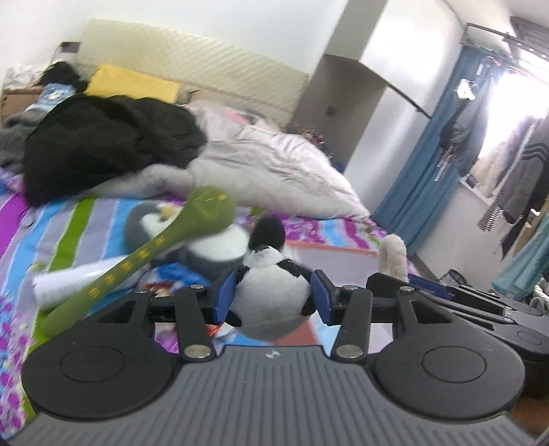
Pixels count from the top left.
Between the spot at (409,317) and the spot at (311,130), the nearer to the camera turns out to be the spot at (409,317).
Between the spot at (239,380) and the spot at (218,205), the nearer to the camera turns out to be the spot at (239,380).
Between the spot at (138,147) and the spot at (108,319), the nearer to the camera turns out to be the spot at (108,319).
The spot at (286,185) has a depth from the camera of eighty-eight centimetres.
